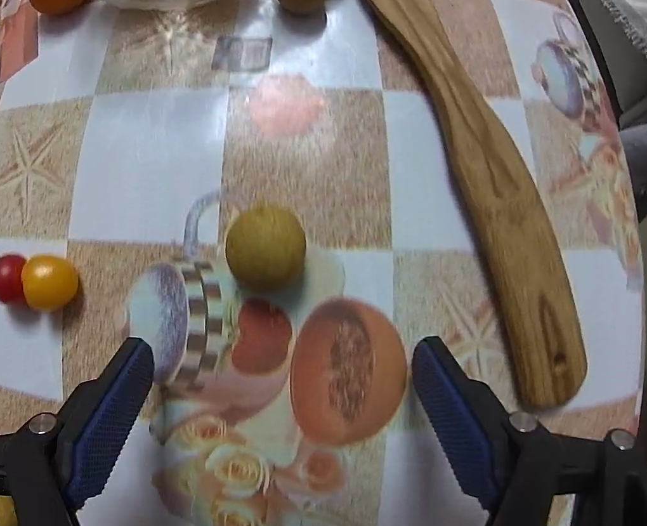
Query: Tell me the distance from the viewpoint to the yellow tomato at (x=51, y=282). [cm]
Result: Roughly 11.2 cm from the viewpoint.
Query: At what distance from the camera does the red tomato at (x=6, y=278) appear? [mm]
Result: Estimated at 110 mm.
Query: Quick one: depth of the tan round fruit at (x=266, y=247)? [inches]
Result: The tan round fruit at (x=266, y=247) sits about 4.5 in away.
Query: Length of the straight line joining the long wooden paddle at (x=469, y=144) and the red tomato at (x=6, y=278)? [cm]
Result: About 18.2 cm apart.
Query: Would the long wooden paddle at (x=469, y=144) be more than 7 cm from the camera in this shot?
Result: Yes
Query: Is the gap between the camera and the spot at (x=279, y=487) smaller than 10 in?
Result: Yes
